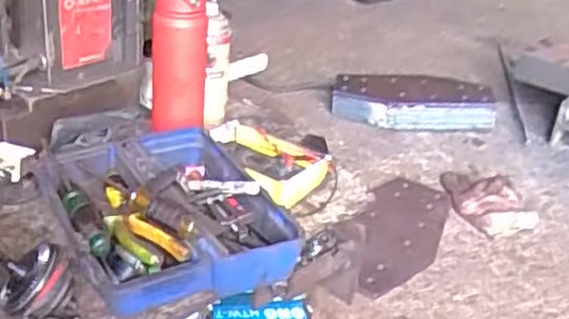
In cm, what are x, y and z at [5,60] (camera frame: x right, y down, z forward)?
(-38.4, -13.7, 98.7)

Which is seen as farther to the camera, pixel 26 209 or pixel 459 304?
pixel 459 304

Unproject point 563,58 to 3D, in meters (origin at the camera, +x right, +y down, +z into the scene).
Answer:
(0.726, -0.264, 1.987)

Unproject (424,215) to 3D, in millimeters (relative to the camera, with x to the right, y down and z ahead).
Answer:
(292, 118, 1564)

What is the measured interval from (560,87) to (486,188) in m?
0.52

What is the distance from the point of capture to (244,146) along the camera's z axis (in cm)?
106.1

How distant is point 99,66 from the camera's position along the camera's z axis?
41.87 inches

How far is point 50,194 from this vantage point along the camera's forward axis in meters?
0.90

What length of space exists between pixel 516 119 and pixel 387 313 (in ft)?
3.07

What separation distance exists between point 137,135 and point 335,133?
1006mm

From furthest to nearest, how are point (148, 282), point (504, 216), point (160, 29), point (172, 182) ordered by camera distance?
1. point (504, 216)
2. point (160, 29)
3. point (172, 182)
4. point (148, 282)

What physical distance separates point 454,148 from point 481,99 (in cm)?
19.0

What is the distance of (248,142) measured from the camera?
3.532ft

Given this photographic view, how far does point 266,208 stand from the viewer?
0.88 meters

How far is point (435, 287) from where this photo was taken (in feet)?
4.48

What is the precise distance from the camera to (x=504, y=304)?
1.36 metres

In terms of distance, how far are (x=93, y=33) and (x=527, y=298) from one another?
909 millimetres

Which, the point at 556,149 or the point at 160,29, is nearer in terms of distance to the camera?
the point at 160,29

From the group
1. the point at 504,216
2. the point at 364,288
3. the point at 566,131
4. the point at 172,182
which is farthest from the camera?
the point at 566,131

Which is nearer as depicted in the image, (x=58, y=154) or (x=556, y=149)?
(x=58, y=154)

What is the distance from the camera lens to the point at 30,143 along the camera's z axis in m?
0.99

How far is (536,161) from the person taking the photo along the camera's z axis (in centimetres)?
189.0

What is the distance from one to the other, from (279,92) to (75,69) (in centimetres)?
107.4
